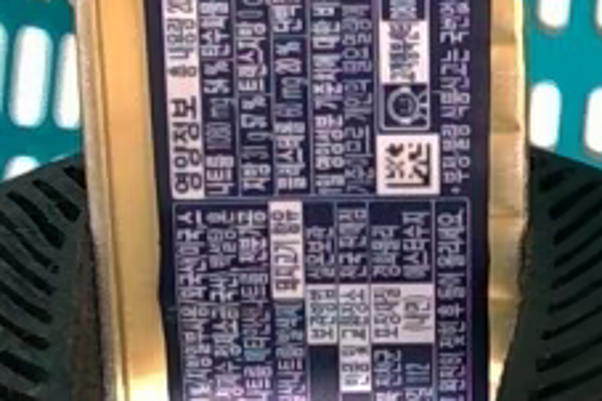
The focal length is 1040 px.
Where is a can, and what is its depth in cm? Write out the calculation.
Pixel: (301, 19)
Opposite edges: (92, 224), (526, 196)
Apparent size = √((526 − 92)² + (224 − 196)²) = 435 px
Actual size ≈ 4.8 cm
Depth = focal length × actual size ÷ apparent size = 1040 × 4.8 ÷ 435 = 11.5 cm
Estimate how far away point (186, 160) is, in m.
0.113
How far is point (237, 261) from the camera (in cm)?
11.5
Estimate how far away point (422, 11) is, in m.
0.112
